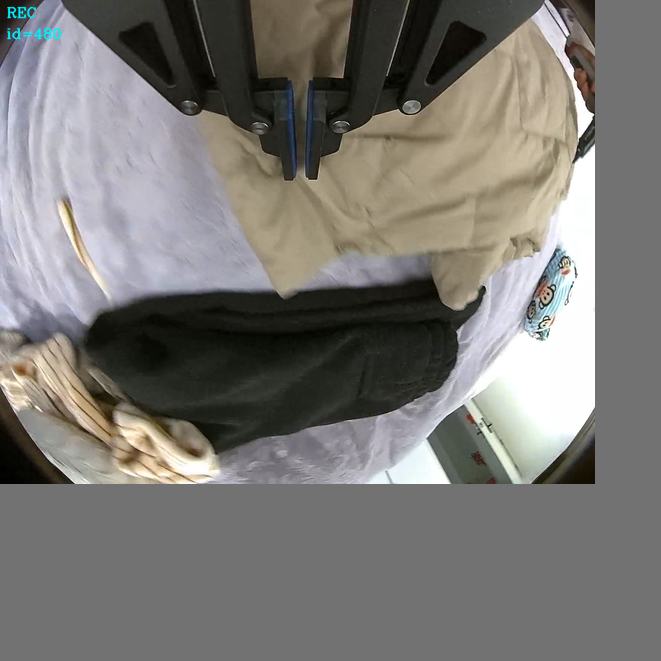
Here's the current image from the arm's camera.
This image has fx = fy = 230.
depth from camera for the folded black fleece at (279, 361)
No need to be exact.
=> 186 mm
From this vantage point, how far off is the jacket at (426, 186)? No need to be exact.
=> 141 mm
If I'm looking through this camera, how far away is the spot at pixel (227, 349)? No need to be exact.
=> 173 mm
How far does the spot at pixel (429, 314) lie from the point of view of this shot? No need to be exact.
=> 237 mm
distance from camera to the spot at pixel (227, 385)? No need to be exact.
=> 170 mm
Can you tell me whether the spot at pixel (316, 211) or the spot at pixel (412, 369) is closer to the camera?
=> The spot at pixel (316, 211)
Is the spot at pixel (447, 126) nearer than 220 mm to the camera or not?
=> Yep
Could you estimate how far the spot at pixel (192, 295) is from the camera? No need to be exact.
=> 189 mm
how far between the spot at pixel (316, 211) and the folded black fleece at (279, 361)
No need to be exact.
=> 142 mm
